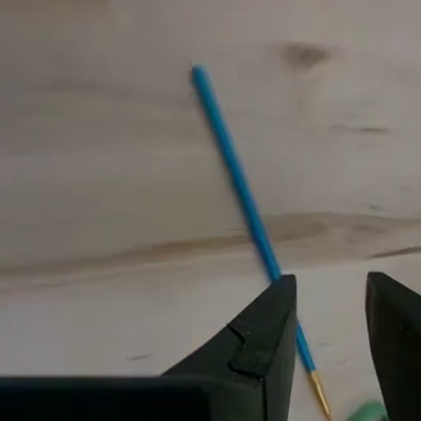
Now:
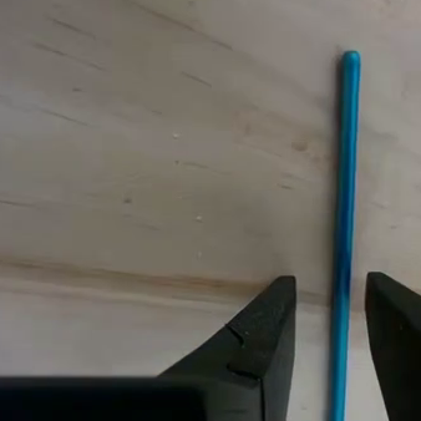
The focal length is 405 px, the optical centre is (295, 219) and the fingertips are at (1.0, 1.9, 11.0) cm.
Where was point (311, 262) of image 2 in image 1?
[228, 210]
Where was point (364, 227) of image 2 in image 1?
[253, 174]
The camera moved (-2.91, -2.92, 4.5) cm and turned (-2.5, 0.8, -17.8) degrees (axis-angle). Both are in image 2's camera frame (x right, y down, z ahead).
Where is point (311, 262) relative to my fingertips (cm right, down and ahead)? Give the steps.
In image 1: (228, 210)
Lens distortion: small
Without the rotation = (228, 210) rotated by (2.5, -0.8, 17.8) degrees = (231, 171)
Disparity in y = 171 − 262 = -91 px
Pixels from centre = 171 − 219 = -48 px
Depth = (focal length × move down − pixels from centre × move ahead) / disparity = (405 × (-2.92) − (-48) × 4.5) / (-91) = (-1182.6 − (-216)) / (-91) = -966.6 / (-91) = 10.6 cm
Right of the camera = (x − centre x) × depth / focal length = (311 − 295) × 10.6 / 405 = 0.4 cm
Down from the camera = (y − centre y) × depth / focal length = (262 − 219) × 10.6 / 405 = 1.1 cm
Offset = (right, down, depth) − fingertips = (0.4, 1.1, 10.6) − (1.0, 1.9, 11.0) = (-0.6, -0.8, -0.4) cm
If I closed now, would that point be between the fingertips? yes
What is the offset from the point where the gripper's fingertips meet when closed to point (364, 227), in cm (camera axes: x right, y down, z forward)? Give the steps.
In image 1: (253, 174)
Lens distortion: small
Without the rotation = (253, 174) rotated by (2.5, -0.8, 17.8) degrees = (266, 145)
Disparity in x = 266 − 364 = -98 px
Pixels from centre = 266 − 295 = -29 px
Depth = (focal length × move right − pixels from centre × move ahead) / disparity = (405 × (-2.91) − (-29) × 4.5) / (-98) = (-1178.55 − (-130.5)) / (-98) = -1048.05 / (-98) = 10.7 cm
Right of the camera = (x − centre x) × depth / focal length = (364 − 295) × 10.7 / 405 = 1.8 cm
Down from the camera = (y − centre y) × depth / focal length = (227 − 219) × 10.7 / 405 = 0.2 cm
Offset = (right, down, depth) − fingertips = (1.8, 0.2, 10.7) − (1.0, 1.9, 11.0) = (0.8, -1.7, -0.3) cm
If I closed now, would that point be between the fingertips? maybe
